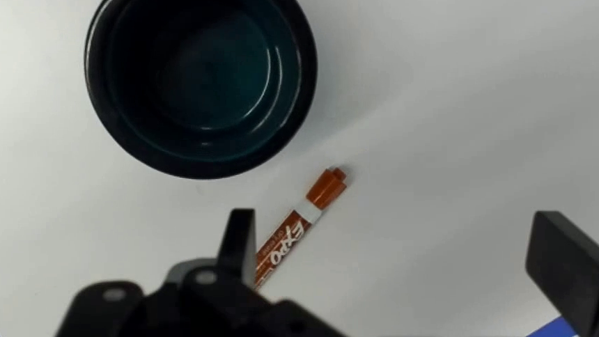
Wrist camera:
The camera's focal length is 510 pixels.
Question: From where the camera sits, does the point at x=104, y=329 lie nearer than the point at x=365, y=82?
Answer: Yep

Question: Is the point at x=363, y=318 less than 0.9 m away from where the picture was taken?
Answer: Yep

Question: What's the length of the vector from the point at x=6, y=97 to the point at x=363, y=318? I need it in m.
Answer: ~0.283 m

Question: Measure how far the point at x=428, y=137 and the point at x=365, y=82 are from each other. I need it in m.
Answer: ~0.061 m

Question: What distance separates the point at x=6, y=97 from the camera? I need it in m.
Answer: ~0.310 m

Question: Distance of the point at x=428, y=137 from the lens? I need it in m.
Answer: ~0.359 m

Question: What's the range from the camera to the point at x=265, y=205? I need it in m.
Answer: ~0.351 m

